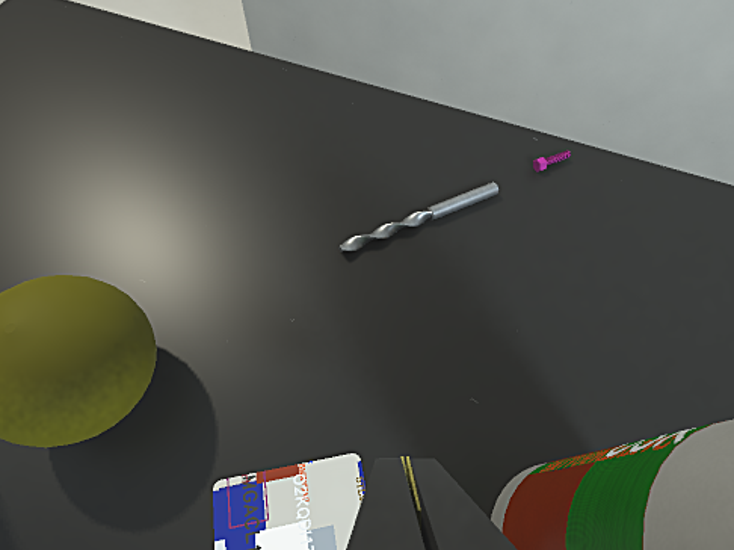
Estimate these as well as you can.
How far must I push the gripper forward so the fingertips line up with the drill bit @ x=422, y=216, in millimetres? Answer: I'd say 99 millimetres.
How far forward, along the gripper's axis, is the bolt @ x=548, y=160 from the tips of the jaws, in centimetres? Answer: The bolt @ x=548, y=160: 12.0 centimetres.
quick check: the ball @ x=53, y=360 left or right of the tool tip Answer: From what I can see, left.
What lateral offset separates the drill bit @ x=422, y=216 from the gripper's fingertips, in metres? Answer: 0.016 metres right or so.
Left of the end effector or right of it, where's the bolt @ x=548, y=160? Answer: Right, I think.
